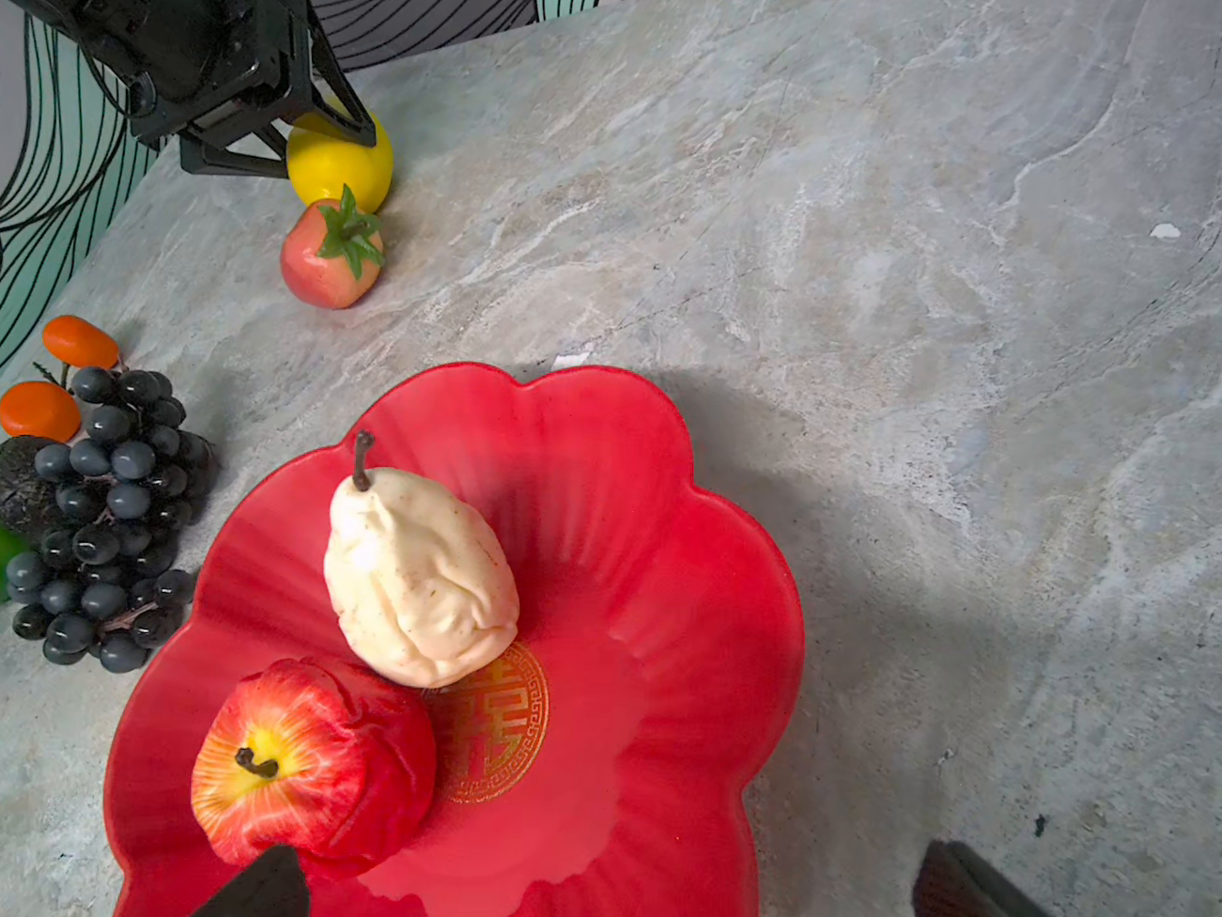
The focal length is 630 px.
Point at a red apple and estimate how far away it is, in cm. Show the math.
Pixel: (317, 757)
Edge pixels: (199, 752), (434, 781)
Span in pixels = √((434 - 199)² + (781 - 752)²) = 237 px
True span ≈ 7.4 cm
Depth = focal length × true span / span in pixels = 630 × 7.4 / 237 = 19.7 cm
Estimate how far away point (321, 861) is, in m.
0.199
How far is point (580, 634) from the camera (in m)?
0.250
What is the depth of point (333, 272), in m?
0.386
